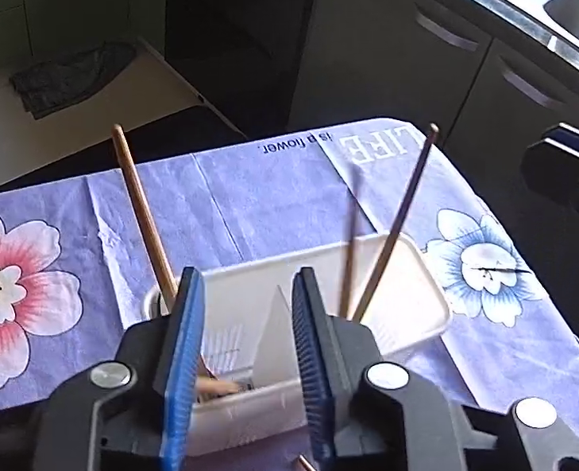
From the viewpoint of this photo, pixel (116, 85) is 63.1 inches away.
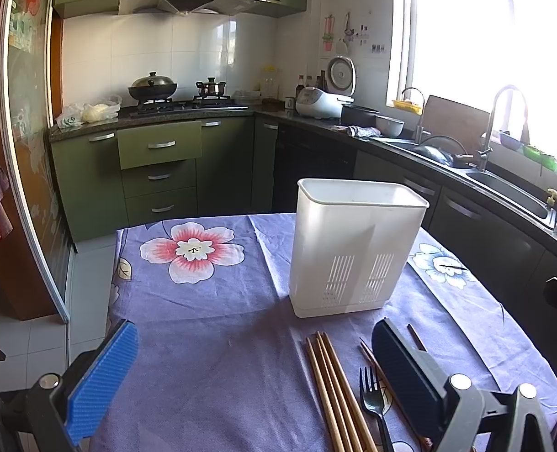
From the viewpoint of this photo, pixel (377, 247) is 11.5 inches away.
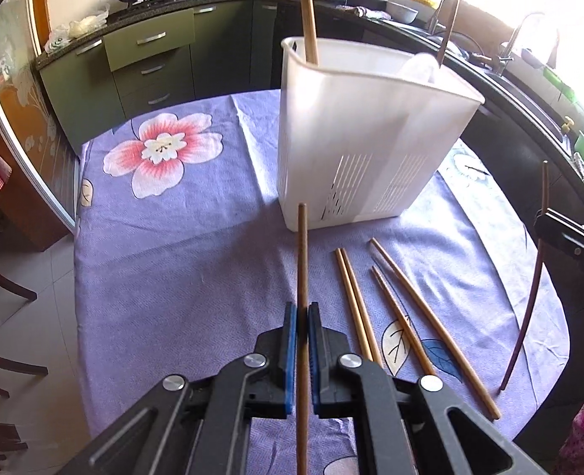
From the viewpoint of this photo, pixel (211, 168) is 10.9 inches away.
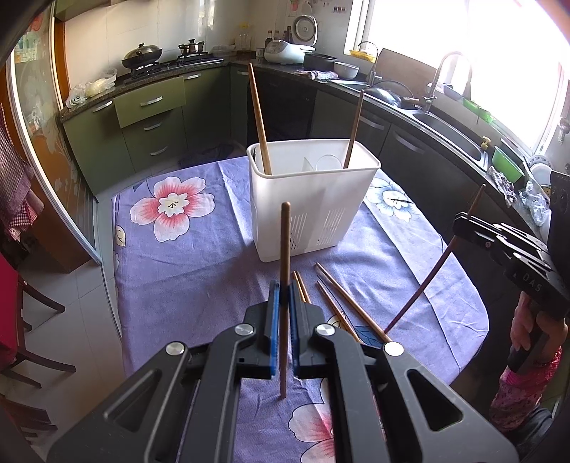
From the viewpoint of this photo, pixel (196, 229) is 13.4 inches away.
